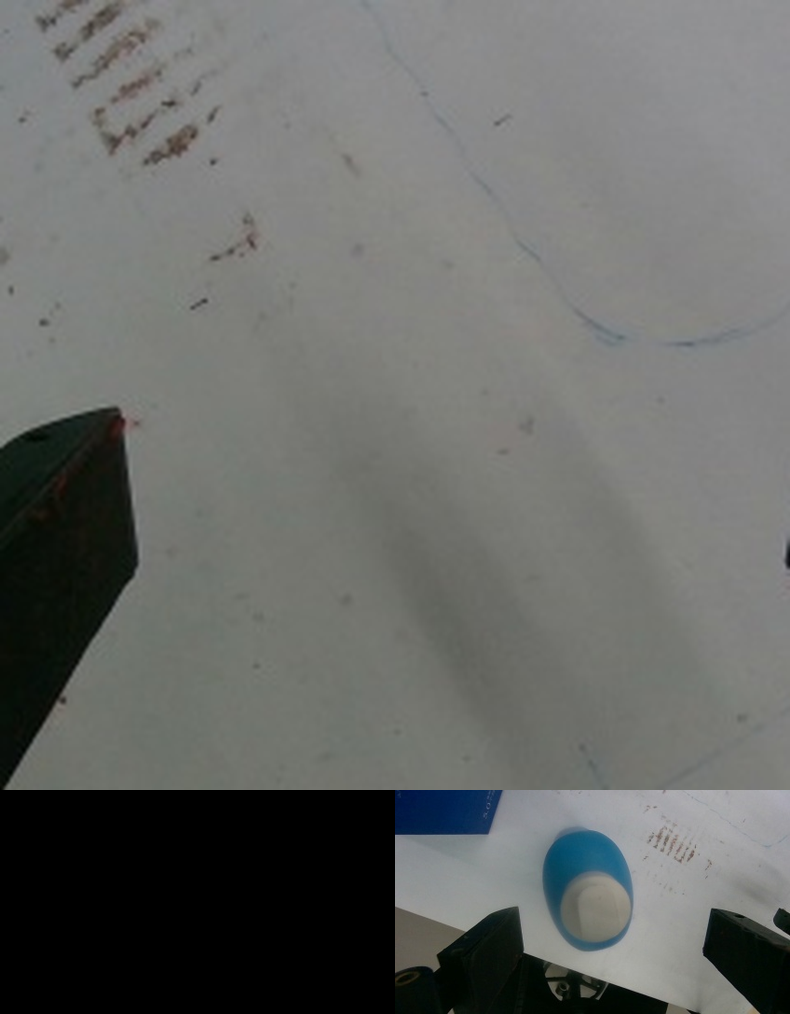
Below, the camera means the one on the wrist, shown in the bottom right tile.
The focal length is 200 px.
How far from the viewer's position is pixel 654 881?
0.964 ft

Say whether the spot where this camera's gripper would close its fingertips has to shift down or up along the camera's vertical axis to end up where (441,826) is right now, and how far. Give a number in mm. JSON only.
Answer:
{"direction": "up", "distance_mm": 63}

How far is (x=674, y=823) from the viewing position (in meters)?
0.269

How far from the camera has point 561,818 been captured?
0.822 ft

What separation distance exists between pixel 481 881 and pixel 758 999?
11.26 inches

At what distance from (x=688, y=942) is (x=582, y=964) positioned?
7.11 inches

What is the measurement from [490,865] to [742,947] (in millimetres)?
269

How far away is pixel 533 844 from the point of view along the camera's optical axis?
0.840 ft

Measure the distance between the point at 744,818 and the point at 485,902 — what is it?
0.373m

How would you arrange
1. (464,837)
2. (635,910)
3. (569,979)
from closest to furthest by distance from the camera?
(464,837) < (635,910) < (569,979)

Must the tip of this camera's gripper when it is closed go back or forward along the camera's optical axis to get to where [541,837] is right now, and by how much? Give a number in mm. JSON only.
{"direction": "forward", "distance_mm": 141}

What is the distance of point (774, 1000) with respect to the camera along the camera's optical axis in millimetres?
63

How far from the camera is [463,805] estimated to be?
16.2 centimetres

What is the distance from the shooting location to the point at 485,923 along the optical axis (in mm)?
77

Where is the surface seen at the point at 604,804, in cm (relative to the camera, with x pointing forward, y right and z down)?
(25.1, 1.4, -12.2)

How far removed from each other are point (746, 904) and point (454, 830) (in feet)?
1.325

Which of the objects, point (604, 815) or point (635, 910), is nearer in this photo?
point (604, 815)

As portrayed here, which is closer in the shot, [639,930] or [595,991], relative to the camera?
[639,930]

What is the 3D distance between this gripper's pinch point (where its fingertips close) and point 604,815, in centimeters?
18.5

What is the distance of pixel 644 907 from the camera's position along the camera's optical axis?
30.6cm

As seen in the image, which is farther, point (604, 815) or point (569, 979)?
point (569, 979)

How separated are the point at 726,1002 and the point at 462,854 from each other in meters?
0.516

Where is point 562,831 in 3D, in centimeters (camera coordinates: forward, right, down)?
(25.6, -3.9, -9.0)

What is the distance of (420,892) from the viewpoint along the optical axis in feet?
0.842

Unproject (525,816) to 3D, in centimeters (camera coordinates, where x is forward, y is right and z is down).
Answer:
(24.5, -8.2, -10.4)

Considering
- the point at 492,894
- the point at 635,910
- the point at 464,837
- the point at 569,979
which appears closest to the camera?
the point at 464,837

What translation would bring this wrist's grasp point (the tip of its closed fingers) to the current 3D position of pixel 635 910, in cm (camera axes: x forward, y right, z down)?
(19.3, 5.5, 0.5)
